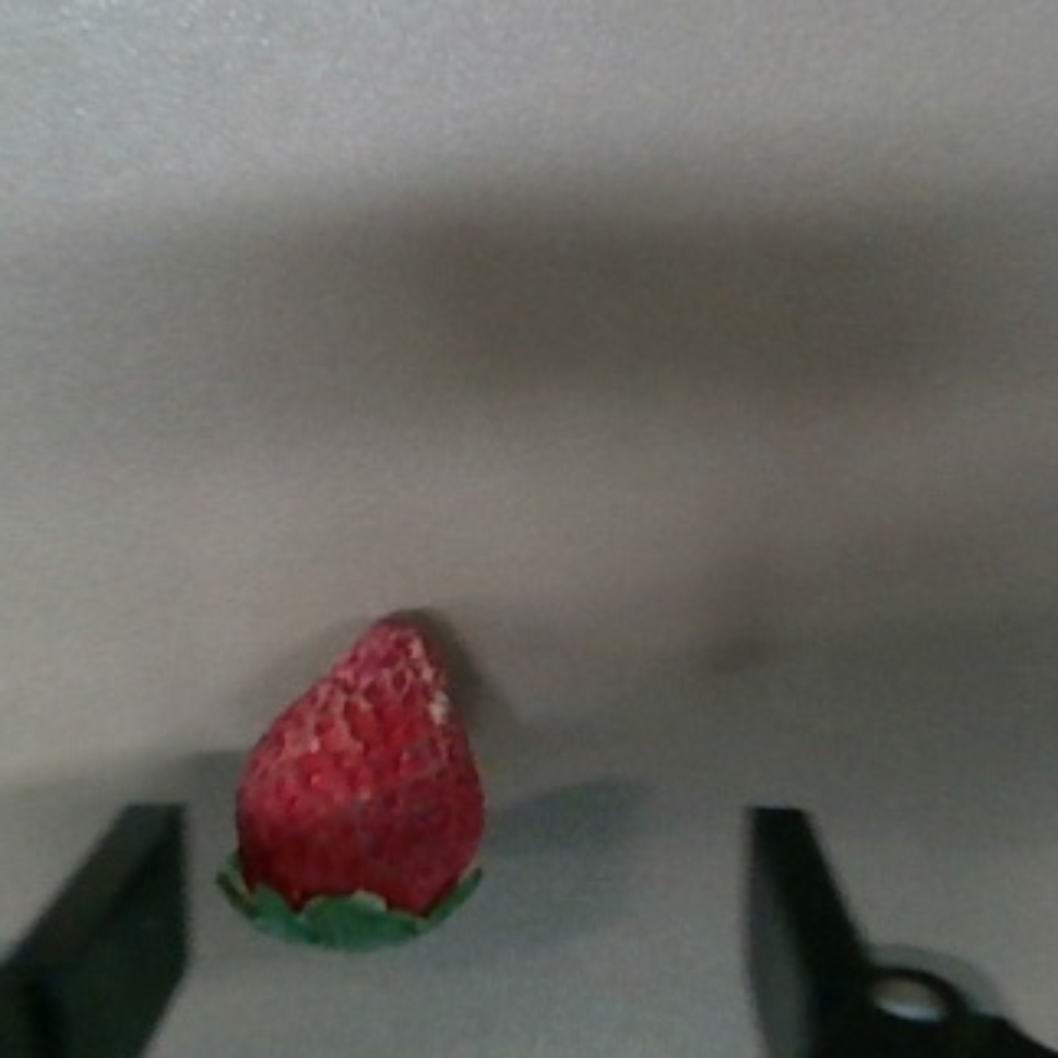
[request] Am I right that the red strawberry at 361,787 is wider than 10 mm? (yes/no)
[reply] yes
